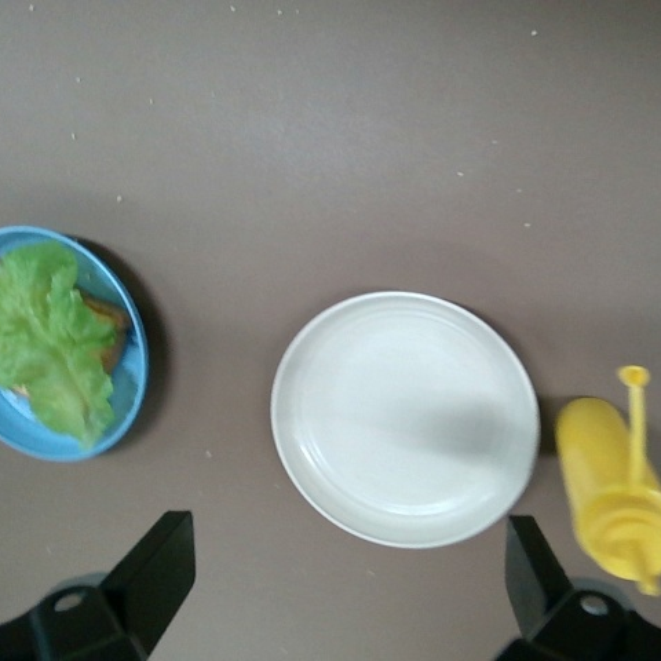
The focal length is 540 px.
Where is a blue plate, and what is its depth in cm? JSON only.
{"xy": [3, 412], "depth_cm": 46.9}
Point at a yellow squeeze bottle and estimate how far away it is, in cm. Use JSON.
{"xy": [627, 519], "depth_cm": 24.5}
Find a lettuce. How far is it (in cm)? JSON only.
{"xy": [48, 340], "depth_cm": 42.4}
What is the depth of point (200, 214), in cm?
41.6
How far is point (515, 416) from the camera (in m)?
0.385
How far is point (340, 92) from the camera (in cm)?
37.7
